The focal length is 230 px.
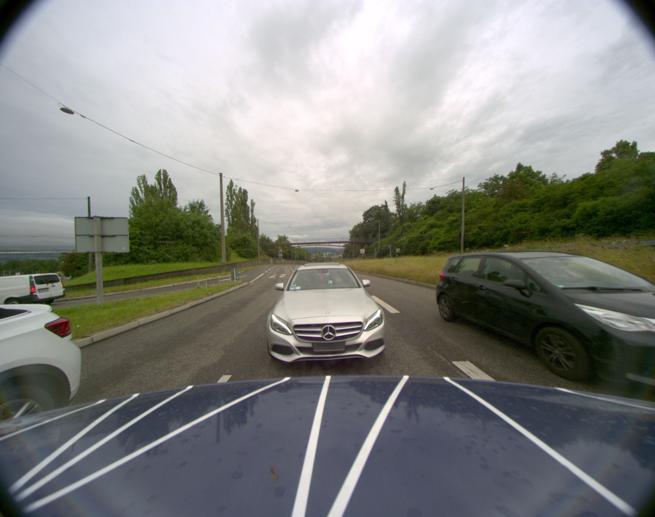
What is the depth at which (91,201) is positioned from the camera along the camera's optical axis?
29490mm

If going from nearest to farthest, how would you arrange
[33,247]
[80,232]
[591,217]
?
[80,232] < [591,217] < [33,247]

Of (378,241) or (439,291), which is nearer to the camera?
(439,291)

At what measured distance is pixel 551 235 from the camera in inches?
885

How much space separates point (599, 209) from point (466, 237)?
14.3 metres

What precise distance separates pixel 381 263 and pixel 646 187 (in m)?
22.3

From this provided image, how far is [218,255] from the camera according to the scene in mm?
31186

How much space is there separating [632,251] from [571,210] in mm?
22589

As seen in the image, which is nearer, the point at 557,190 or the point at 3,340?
the point at 3,340

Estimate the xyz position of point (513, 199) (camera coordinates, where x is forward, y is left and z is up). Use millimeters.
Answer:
(32052, -25668, 8636)

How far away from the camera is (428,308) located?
279 inches

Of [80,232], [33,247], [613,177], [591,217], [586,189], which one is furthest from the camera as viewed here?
[33,247]

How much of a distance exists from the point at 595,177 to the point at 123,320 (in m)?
38.6

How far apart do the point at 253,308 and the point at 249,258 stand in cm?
4504

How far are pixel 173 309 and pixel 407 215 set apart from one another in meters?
72.1

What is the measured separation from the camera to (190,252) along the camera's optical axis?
2857cm

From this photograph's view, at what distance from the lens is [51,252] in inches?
2094

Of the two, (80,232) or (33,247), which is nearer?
(80,232)

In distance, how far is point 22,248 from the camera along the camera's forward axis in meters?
52.5

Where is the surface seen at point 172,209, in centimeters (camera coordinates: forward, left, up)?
(3326, 2264, 746)

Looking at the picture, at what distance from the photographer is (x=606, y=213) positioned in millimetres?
18701

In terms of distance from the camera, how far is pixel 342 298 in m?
4.12

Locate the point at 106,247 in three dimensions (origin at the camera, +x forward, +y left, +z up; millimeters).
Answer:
(9728, 9419, 592)
